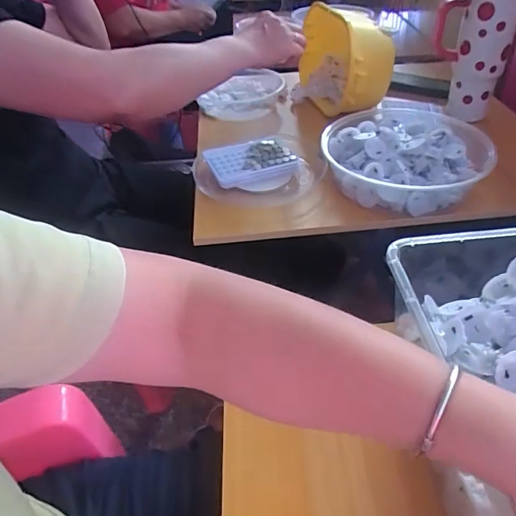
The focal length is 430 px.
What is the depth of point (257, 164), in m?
0.641
